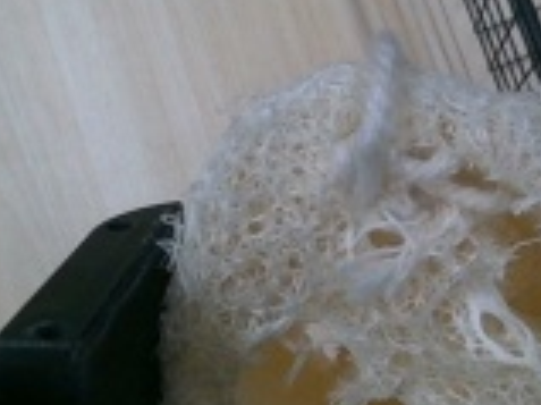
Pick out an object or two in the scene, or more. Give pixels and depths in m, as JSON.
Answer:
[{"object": "round pale loofah sponge", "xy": [420, 328], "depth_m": 0.070}]

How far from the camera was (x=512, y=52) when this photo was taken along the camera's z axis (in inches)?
9.29

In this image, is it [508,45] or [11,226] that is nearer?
[508,45]

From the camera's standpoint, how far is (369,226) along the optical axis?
0.069 metres

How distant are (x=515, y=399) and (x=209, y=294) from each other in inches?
1.25

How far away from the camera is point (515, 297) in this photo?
71 millimetres

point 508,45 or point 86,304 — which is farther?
point 508,45

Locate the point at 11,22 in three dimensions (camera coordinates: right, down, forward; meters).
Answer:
(-0.090, -0.063, 0.267)

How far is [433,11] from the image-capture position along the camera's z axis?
0.241m

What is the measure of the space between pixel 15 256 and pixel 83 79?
6.5cm

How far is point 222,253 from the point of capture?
72 millimetres

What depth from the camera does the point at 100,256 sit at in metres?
0.084

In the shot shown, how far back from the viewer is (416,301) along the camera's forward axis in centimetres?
7.0

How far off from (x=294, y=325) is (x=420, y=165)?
20 millimetres

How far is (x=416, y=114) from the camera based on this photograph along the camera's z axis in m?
0.069

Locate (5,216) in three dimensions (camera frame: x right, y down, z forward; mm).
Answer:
(-91, 5, 263)

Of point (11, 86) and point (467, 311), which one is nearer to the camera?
point (467, 311)
